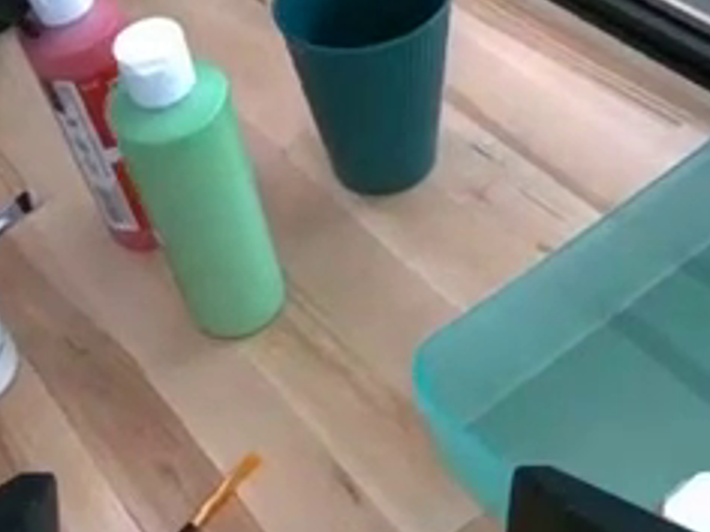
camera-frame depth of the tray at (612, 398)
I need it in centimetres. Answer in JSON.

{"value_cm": 43.1}

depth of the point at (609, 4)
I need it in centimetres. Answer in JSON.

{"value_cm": 57.4}

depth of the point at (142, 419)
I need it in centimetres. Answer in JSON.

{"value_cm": 44.8}

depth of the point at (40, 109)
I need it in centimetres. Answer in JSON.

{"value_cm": 60.2}

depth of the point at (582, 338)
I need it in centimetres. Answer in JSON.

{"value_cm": 45.1}

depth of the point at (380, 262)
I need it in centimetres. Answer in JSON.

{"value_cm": 49.3}

